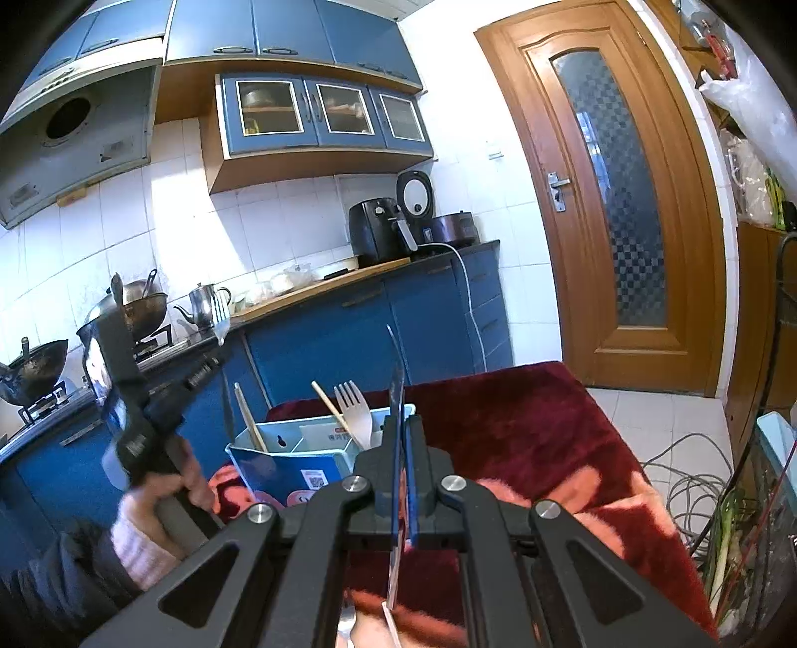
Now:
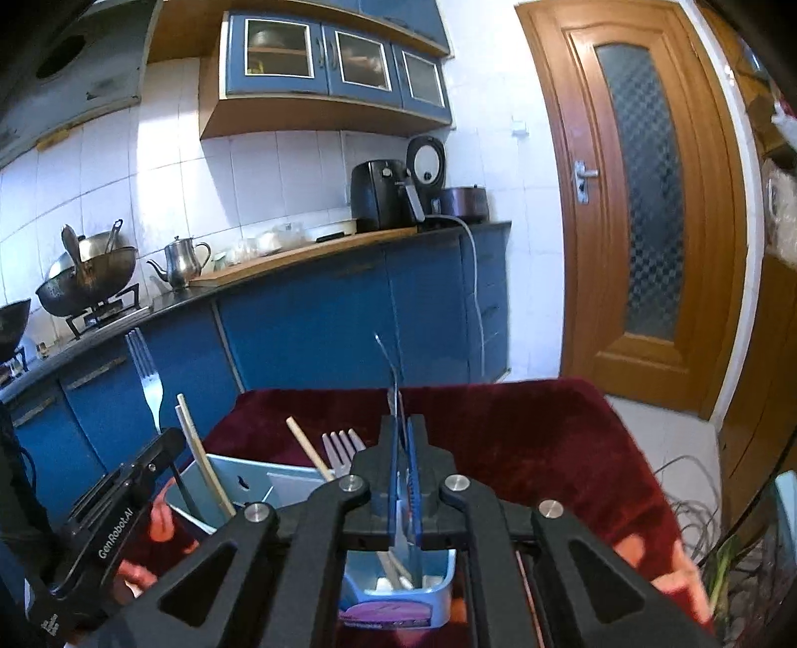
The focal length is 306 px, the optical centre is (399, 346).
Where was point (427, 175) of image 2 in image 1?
[417, 207]
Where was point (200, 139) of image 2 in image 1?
[210, 194]
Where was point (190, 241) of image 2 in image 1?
[211, 286]
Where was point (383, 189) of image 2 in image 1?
[378, 225]
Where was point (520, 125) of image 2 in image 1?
[495, 148]
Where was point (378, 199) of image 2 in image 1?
[375, 235]
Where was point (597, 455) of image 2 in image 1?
[559, 412]
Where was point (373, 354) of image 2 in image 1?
[385, 371]
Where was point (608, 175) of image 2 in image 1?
[580, 180]
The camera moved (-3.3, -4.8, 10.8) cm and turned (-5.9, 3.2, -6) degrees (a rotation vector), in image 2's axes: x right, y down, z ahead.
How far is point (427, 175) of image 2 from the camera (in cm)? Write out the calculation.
Same point in image 1: (417, 207)
Lens distortion: too large to triangulate
Depth: about 128.6 cm
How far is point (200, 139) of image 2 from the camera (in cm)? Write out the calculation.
Same point in image 1: (210, 194)
Lens distortion: too large to triangulate
Depth: about 72.7 cm
